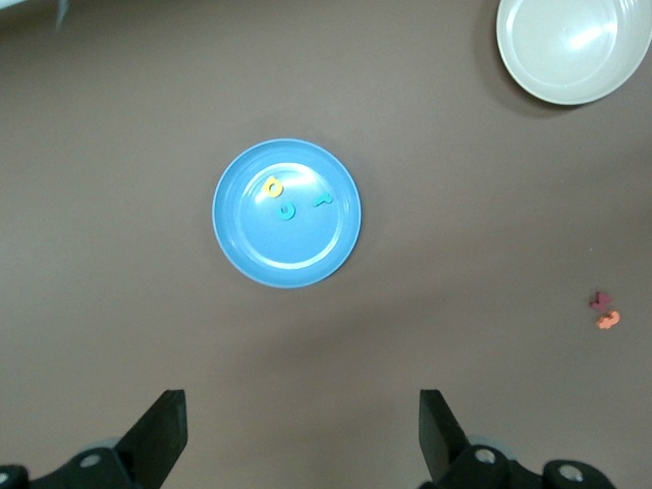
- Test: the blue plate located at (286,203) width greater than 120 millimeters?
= Yes.
